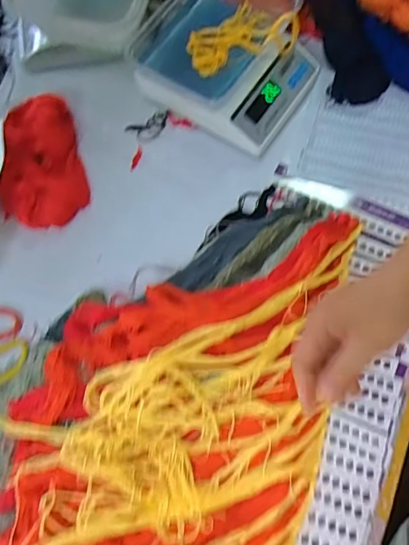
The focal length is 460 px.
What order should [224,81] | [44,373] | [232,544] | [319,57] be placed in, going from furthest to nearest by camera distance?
[319,57]
[224,81]
[44,373]
[232,544]

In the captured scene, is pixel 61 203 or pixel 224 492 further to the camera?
pixel 61 203

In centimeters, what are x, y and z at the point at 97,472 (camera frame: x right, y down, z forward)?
(-12.5, 23.6, 53.6)

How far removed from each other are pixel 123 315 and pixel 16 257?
25.1cm

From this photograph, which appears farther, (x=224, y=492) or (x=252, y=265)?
(x=252, y=265)

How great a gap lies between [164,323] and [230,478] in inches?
8.37

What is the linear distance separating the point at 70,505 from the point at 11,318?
0.302 metres

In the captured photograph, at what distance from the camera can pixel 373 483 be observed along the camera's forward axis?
558 millimetres

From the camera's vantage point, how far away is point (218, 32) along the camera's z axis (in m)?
0.772

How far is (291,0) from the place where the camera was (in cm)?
77.0

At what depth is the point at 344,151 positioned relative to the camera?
2.488 ft

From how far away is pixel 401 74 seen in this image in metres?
0.765

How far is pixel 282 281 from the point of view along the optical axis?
63.8 centimetres

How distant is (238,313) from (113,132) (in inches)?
16.42

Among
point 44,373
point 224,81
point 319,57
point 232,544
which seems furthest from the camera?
point 319,57

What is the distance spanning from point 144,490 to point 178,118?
59.1 centimetres

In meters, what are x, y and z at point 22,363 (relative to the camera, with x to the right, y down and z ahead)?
(-0.257, 0.131, 0.667)

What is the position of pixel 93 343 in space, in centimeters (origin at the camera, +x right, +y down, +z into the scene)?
(-14.6, 9.5, 62.0)

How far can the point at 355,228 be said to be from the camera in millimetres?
673

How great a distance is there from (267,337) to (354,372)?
273 mm

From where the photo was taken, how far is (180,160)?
2.536 ft

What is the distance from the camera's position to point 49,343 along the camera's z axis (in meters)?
0.649

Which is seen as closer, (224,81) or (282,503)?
(282,503)
